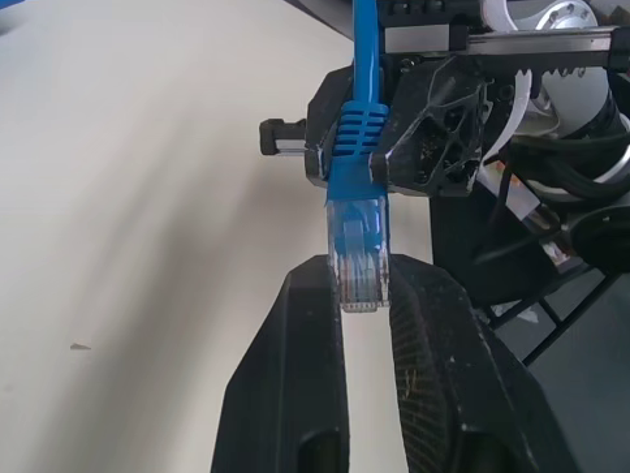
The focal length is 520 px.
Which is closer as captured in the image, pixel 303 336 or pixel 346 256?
pixel 303 336

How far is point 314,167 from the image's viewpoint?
117 millimetres

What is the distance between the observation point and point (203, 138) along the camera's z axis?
0.312 metres

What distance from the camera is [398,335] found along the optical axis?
0.277 ft

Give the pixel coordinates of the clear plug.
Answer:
[359, 252]

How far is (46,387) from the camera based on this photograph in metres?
0.173

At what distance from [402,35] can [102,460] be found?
6.69 inches

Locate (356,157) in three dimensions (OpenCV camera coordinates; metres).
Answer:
(0.009, -0.018, 0.115)

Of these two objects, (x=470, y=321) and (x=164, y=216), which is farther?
(x=164, y=216)

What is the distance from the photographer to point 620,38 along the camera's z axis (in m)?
0.147

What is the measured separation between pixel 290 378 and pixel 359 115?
2.86 inches

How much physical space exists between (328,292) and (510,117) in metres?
0.153

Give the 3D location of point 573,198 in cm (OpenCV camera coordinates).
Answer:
(16.1, -2.4, 31.6)

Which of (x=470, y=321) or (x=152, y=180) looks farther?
(x=152, y=180)

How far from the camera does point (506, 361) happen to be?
66 mm

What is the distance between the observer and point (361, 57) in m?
0.125

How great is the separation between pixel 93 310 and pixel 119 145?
10.6 centimetres

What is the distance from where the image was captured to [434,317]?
73 mm
